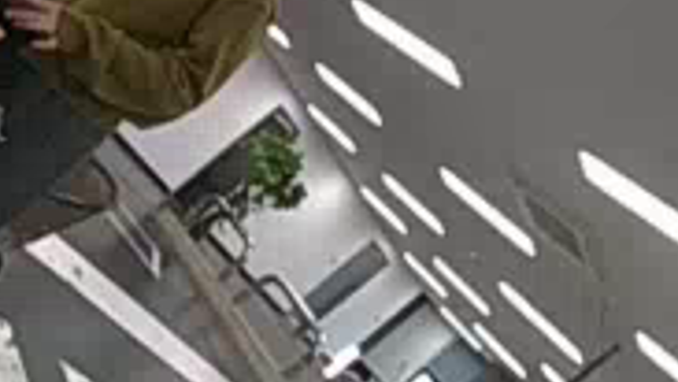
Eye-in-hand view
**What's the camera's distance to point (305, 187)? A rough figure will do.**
865 centimeters.

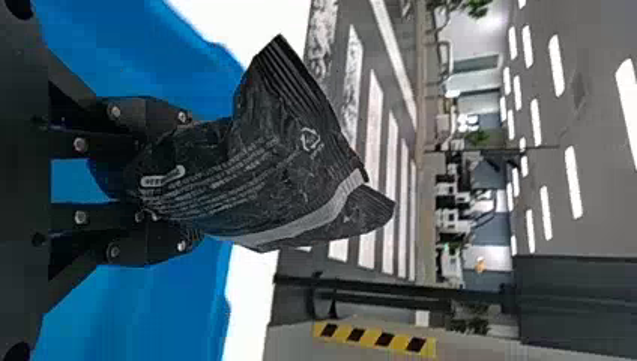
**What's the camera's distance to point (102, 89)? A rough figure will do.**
26 centimeters.

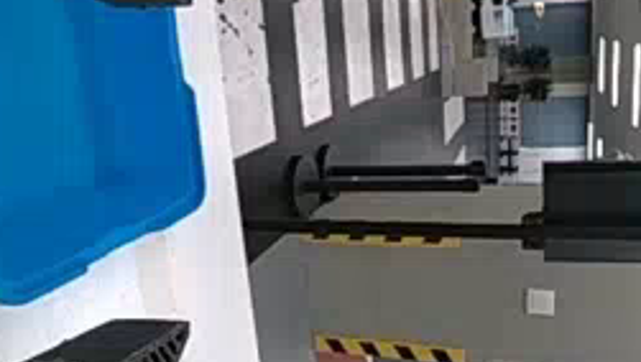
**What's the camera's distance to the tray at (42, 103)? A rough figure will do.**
49 centimeters.

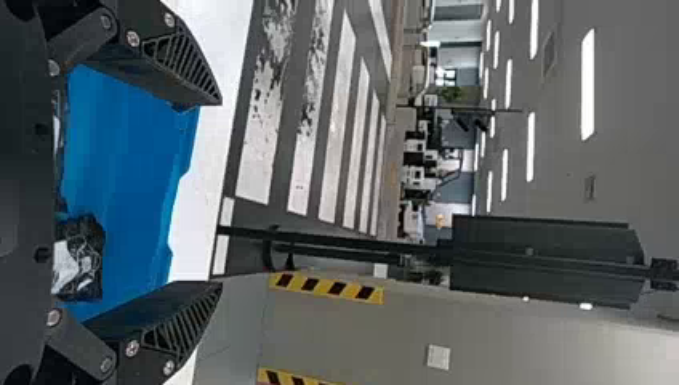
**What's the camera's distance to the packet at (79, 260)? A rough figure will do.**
30 centimeters.

